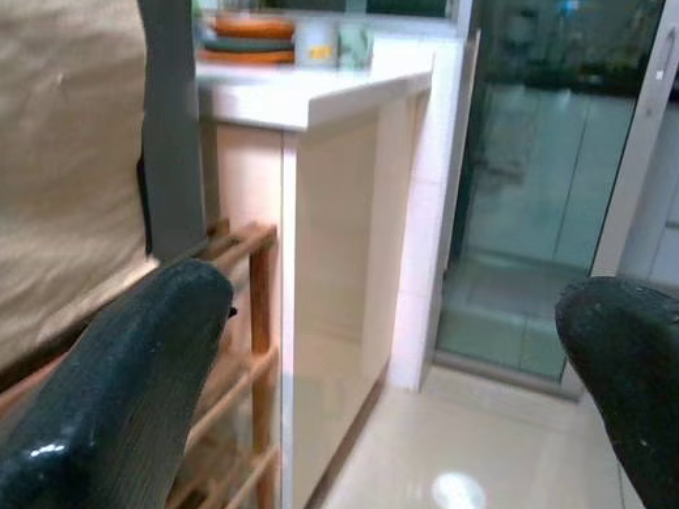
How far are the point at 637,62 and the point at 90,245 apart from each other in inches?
43.25

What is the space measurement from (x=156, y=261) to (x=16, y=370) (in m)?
0.151

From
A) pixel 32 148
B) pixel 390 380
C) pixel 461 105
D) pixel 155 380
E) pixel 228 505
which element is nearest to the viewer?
pixel 155 380

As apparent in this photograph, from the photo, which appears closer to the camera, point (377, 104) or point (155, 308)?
point (155, 308)

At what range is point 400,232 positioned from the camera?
1.145 m

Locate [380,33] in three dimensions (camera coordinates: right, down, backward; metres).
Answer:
(0.082, -0.449, -1.063)

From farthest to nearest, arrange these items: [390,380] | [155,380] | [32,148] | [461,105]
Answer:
[390,380] > [461,105] > [32,148] > [155,380]

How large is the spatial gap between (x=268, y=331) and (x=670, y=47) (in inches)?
37.48

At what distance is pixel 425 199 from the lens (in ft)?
3.757

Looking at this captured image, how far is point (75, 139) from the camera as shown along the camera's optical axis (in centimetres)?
38.3

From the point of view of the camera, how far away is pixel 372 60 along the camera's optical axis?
101.6 cm

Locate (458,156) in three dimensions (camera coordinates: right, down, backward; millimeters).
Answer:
(263, -217, -1164)

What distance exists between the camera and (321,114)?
638mm

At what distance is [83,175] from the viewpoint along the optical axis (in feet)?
1.315

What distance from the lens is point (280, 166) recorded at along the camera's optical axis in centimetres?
65.5

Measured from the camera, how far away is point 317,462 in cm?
94.9

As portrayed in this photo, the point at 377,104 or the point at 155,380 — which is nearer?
the point at 155,380

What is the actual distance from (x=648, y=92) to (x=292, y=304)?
0.865 m

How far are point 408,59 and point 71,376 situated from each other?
1.087 m

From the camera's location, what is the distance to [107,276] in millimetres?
443

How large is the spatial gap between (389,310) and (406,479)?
35.2 centimetres

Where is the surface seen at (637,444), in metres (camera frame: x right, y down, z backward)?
(0.046, 0.029, -0.080)

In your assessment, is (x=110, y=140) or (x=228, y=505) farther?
(x=228, y=505)
